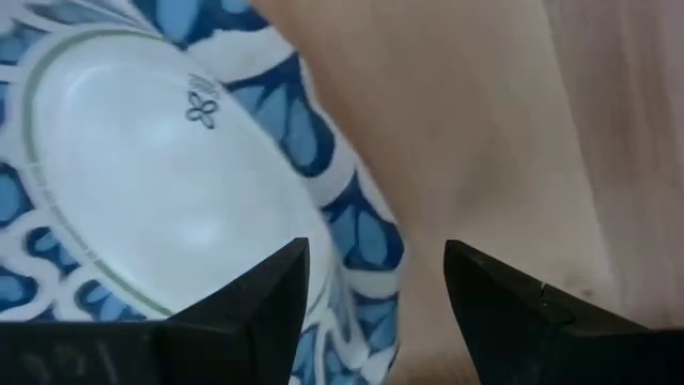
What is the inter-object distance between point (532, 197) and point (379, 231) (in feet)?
0.147

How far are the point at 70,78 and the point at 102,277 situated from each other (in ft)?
0.271

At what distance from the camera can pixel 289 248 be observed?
96 millimetres

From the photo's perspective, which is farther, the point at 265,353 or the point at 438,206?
the point at 438,206

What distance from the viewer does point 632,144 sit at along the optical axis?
0.278ft

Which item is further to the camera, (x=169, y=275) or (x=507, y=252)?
(x=169, y=275)

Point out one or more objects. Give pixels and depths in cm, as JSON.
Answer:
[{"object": "bowl", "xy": [150, 183], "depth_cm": 13.6}]

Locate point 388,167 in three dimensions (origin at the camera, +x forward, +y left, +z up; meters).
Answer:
(0.106, -0.013, 0.008)

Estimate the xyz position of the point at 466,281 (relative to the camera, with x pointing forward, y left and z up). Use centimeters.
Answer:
(8.8, -3.1, -2.2)

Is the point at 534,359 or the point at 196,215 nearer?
the point at 534,359

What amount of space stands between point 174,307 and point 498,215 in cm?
13.6

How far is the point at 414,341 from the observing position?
146 mm

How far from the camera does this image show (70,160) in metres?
0.136

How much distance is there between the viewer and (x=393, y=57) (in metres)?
0.089

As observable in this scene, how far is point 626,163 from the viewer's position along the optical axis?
87 millimetres

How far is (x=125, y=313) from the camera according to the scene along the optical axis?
14.8 cm

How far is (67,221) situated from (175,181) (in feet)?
0.183

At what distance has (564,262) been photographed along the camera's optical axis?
4.17 inches
